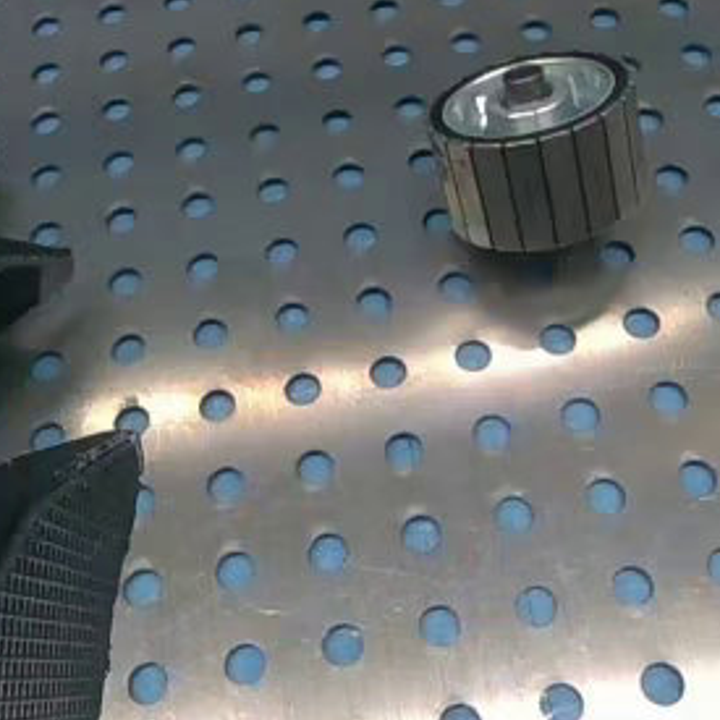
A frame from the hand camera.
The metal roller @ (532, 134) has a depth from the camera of 21 centimetres.
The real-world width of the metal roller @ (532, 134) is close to 4 centimetres.
